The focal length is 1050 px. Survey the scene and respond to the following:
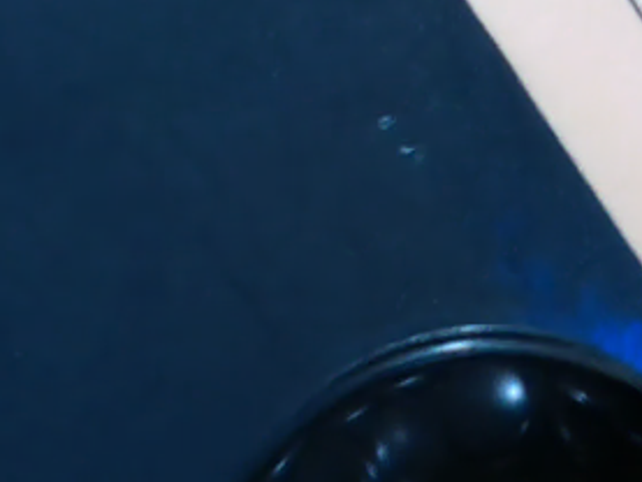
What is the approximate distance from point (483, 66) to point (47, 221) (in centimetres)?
11.5

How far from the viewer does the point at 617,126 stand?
26.1cm

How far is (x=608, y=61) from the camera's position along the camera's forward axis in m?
0.261

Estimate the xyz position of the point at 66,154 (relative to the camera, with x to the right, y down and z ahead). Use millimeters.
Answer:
(-62, -21, 274)

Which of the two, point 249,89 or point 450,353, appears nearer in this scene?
point 450,353

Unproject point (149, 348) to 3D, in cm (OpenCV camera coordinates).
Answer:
(-4.2, 2.7, 27.1)

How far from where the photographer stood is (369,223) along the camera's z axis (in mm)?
266

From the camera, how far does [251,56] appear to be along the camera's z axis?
27.0 centimetres

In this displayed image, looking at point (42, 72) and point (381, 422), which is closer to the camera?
point (381, 422)

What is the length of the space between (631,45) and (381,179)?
72 millimetres

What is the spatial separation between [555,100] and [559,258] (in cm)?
4.0

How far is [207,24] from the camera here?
0.889ft

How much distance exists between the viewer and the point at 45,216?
0.898 feet

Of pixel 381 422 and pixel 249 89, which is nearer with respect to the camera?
pixel 381 422

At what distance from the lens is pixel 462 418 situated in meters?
0.199

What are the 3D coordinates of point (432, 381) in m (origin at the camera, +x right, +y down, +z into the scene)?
(0.021, 0.027, 0.201)

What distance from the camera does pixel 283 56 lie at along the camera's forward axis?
0.269m

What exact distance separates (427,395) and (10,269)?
0.123 meters

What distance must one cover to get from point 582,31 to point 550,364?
0.340ft

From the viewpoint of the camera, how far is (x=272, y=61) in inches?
10.61
